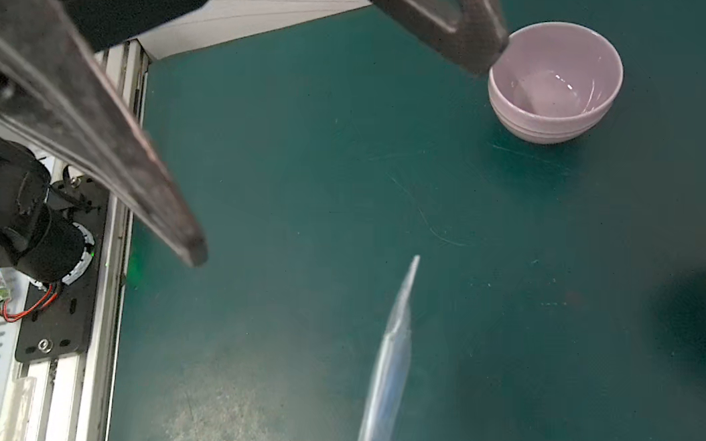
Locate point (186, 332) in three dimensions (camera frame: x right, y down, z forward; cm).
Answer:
(-16.0, 10.2, 42.6)

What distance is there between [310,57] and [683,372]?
1.633ft

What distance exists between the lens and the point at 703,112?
0.471 m

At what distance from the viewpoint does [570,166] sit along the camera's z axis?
0.460 metres

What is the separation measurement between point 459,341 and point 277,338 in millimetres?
163

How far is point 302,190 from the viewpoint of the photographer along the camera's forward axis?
49.0cm

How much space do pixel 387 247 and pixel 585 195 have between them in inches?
7.67

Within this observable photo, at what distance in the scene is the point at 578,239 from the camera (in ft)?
1.381

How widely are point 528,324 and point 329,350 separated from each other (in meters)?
0.174

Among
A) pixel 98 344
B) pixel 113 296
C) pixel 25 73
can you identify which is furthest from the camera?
pixel 113 296

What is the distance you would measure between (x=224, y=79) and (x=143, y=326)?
311 millimetres

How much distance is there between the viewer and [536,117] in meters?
0.420

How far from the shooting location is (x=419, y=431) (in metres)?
0.356

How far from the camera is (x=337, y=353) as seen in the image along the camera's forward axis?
39.6 cm

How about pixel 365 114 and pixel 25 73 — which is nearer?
pixel 25 73

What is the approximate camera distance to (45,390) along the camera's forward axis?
16.06 inches

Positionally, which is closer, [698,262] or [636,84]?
[698,262]

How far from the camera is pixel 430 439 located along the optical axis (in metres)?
0.352

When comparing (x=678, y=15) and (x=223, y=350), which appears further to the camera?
(x=678, y=15)

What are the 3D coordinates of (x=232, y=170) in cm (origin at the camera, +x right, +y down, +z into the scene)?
(-13.6, -5.1, 51.5)

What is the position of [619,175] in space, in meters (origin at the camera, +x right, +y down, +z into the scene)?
(0.259, -0.039, 0.448)

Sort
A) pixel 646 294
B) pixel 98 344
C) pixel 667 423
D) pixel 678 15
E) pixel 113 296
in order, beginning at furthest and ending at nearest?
1. pixel 678 15
2. pixel 113 296
3. pixel 98 344
4. pixel 646 294
5. pixel 667 423

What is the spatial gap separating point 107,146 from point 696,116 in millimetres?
561
